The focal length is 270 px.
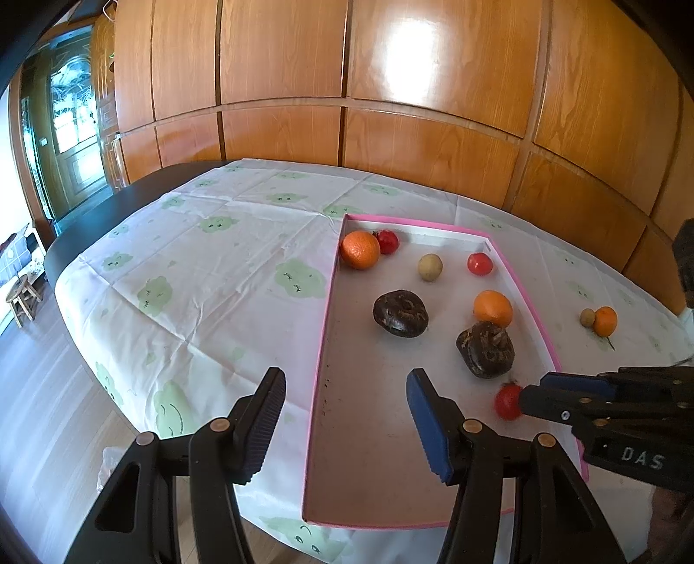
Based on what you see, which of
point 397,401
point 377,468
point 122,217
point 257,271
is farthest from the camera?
point 122,217

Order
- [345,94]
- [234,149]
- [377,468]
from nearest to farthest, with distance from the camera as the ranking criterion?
[377,468]
[345,94]
[234,149]

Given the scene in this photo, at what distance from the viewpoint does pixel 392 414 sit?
0.16 m

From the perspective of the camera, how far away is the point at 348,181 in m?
0.45

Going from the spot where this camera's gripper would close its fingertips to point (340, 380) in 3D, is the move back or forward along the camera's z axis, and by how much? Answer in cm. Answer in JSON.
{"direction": "forward", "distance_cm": 4.9}

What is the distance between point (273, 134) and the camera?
1.790ft

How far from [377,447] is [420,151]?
0.52 meters

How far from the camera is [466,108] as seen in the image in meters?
0.36

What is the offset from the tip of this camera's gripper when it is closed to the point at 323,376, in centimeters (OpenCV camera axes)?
(-1.4, 1.7, 5.0)

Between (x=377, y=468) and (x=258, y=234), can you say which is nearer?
(x=377, y=468)

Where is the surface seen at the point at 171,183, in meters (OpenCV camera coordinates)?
(-0.421, -0.288, 0.497)

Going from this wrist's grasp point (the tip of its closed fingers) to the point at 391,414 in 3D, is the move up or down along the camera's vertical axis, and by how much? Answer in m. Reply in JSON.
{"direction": "down", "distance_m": 0.039}

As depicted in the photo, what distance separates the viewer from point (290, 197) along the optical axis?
0.40 m

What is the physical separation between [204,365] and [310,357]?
0.08 metres

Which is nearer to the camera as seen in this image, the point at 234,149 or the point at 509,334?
the point at 509,334

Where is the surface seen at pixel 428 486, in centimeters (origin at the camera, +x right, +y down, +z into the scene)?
(5.0, 11.1, 12.7)

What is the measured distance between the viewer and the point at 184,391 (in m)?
0.16

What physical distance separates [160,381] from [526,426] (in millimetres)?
285

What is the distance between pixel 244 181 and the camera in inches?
18.07

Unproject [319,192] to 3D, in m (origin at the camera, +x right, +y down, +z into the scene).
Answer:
(-0.041, -0.181, 0.412)

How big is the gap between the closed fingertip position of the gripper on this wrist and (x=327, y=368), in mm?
58

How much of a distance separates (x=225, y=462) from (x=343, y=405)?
0.372 feet

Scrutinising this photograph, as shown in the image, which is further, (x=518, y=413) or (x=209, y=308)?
(x=209, y=308)

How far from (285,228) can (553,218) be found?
0.53 m

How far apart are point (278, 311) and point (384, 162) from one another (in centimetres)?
43.8

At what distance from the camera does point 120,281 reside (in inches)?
9.60

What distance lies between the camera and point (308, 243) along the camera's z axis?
0.997ft
